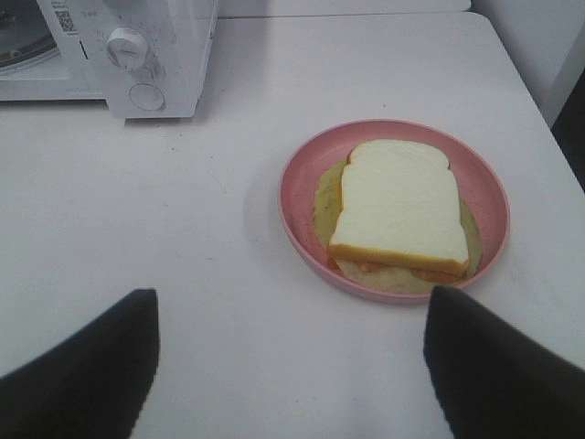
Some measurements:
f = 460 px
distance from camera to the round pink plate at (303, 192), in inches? The distance between the lens and the round pink plate at (303, 192) is 17.6 in.
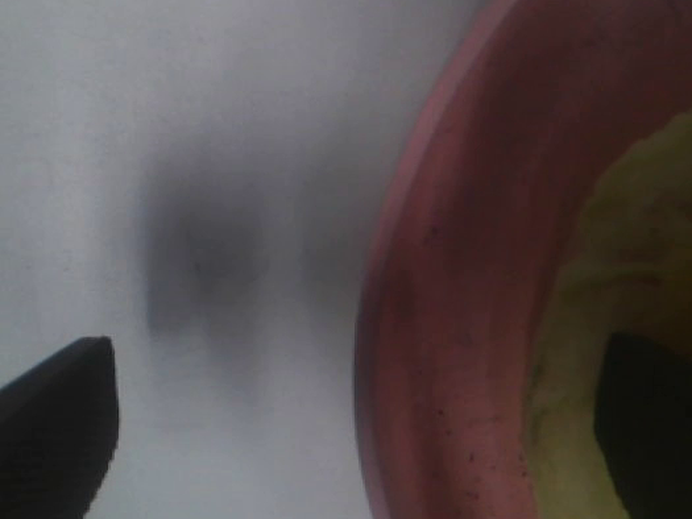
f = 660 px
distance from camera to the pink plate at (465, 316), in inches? The distance between the lens and the pink plate at (465, 316) is 5.0 in.
